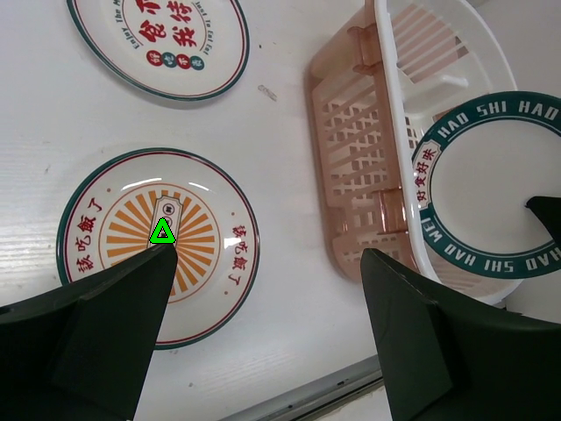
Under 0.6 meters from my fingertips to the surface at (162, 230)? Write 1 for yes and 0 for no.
1
